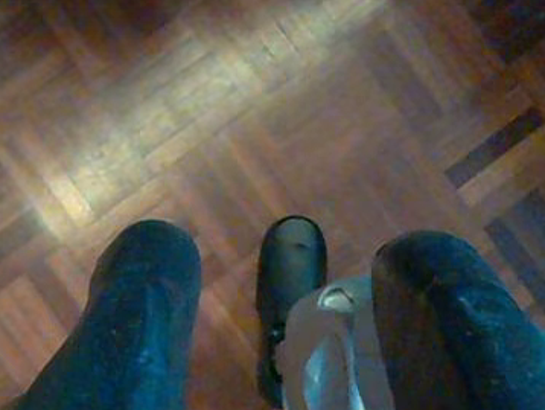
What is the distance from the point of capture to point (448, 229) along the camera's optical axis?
670 millimetres

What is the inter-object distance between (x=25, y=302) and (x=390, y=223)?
1.320ft

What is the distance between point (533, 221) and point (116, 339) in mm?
682

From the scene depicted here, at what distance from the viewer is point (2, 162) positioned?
2.093ft

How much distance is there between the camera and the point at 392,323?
0.099 metres

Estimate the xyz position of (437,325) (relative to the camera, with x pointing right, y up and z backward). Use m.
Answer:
(0.020, -0.015, -0.076)

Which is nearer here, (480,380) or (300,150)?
(480,380)

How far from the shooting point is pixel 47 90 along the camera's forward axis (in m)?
0.644

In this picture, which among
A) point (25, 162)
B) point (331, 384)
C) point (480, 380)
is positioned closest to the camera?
point (480, 380)

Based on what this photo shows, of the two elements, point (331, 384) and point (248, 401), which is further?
point (248, 401)

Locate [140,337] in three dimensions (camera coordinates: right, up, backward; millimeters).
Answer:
(-15, -15, -66)

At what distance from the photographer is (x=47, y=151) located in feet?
2.105

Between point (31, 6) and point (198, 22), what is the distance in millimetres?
181

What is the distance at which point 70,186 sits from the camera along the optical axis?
64.2 cm

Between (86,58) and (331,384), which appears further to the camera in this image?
(86,58)

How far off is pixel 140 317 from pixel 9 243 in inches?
24.66

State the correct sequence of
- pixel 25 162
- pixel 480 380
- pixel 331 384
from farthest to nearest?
pixel 25 162 → pixel 331 384 → pixel 480 380

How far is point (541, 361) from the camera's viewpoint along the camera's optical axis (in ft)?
0.218

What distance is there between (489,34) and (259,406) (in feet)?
1.560

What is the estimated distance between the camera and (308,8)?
0.666 m

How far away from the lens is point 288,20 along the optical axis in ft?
2.177

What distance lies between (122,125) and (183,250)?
58.2 cm

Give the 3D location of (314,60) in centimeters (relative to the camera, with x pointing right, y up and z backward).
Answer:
(4.3, 15.5, -66.5)
